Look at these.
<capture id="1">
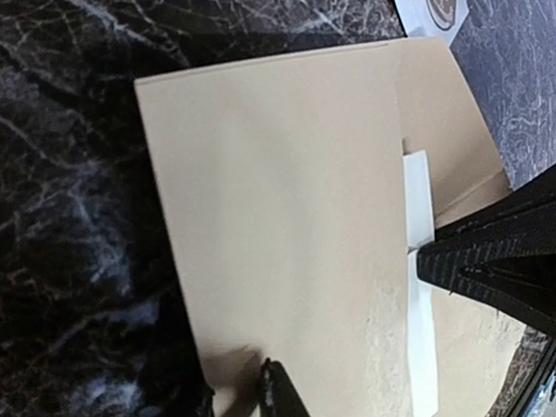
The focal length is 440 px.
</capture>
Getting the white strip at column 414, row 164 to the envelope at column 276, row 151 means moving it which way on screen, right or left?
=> left
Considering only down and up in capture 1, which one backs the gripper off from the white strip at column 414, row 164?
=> down
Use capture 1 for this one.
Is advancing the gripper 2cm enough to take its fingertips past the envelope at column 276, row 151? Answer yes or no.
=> No.
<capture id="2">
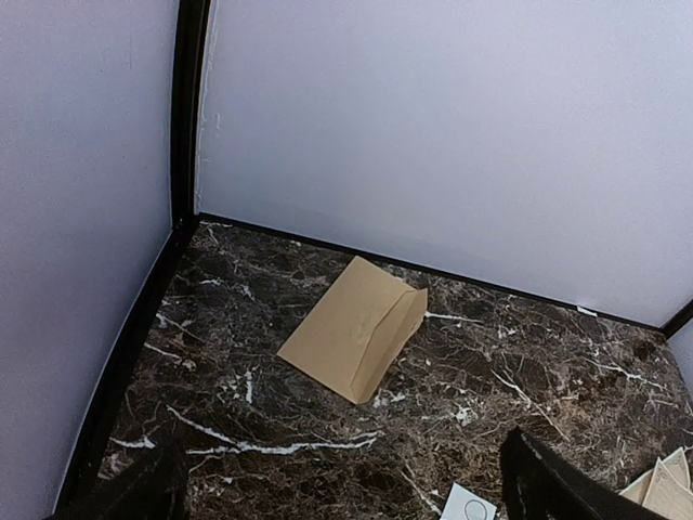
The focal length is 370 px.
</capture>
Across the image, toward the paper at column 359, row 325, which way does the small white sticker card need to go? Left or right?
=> left
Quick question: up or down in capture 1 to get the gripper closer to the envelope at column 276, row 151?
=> up
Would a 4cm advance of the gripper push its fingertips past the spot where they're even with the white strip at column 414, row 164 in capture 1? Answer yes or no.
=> No.
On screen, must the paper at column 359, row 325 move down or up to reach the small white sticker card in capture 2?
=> down
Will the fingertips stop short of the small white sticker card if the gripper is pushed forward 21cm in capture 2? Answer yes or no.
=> No.
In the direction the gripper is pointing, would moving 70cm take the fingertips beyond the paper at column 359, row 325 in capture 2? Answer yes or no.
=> Yes.
